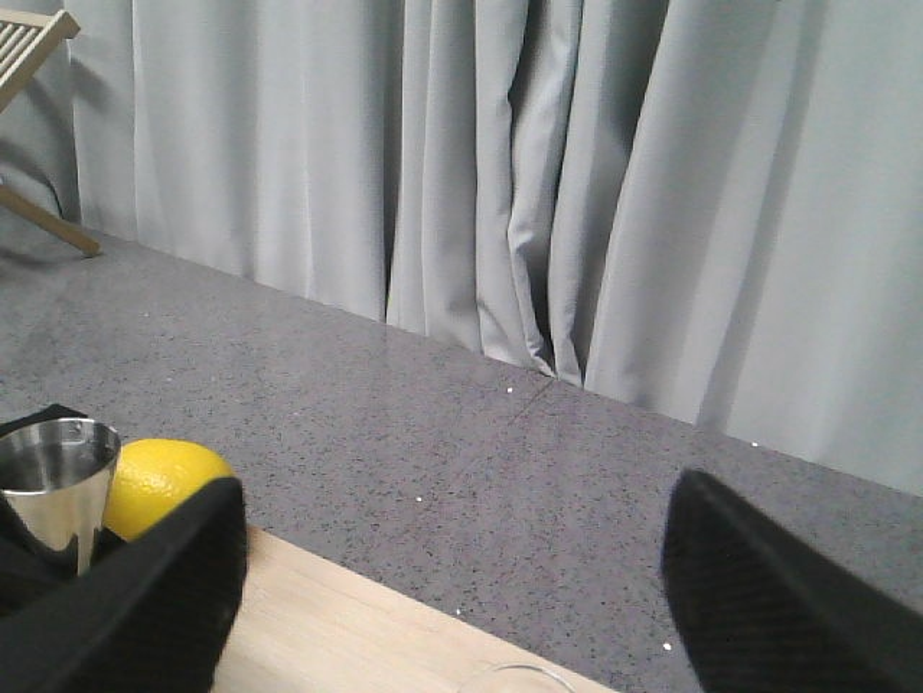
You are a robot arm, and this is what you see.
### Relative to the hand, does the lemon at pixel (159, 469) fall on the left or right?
Left.

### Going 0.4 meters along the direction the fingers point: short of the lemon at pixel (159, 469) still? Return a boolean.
False

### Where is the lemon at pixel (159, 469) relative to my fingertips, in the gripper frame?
Left 0.162 meters, down 0.132 meters, forward 0.235 meters.

